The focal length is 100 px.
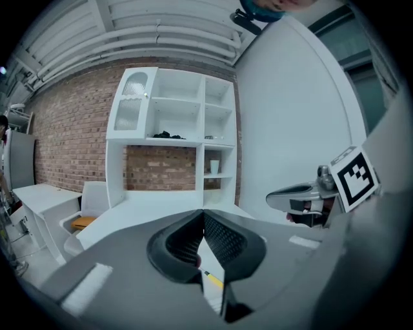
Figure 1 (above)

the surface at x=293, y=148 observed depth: 61.5 centimeters.
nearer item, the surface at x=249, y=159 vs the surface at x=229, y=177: The surface at x=229, y=177.
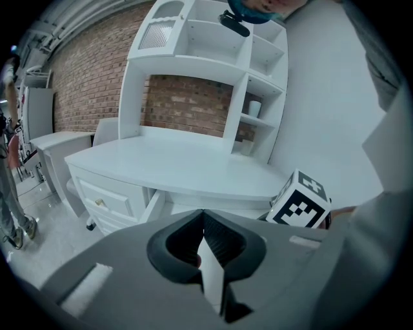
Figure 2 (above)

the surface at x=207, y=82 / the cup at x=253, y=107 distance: 44.1 centimeters.
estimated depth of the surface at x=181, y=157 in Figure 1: 98.0 centimeters.
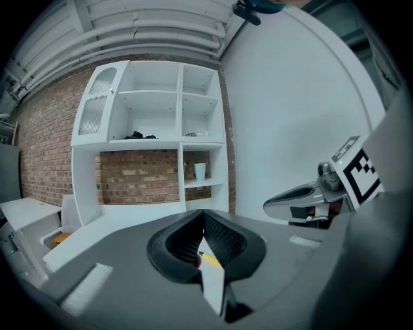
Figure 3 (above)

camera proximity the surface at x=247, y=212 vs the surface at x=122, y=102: The surface at x=122, y=102.
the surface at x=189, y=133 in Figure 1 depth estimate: 93.1 centimeters.
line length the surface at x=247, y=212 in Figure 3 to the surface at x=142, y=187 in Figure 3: 102.1 centimeters.
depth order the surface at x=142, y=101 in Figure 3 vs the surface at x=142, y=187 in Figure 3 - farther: The surface at x=142, y=187 in Figure 3.
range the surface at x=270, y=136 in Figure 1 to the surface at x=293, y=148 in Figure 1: 25.2 centimeters.
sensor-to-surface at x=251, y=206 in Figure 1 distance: 101.8 centimeters.
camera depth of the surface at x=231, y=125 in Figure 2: 57.7 centimeters.
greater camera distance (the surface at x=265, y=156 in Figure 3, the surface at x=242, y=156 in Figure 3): The surface at x=242, y=156 in Figure 3.
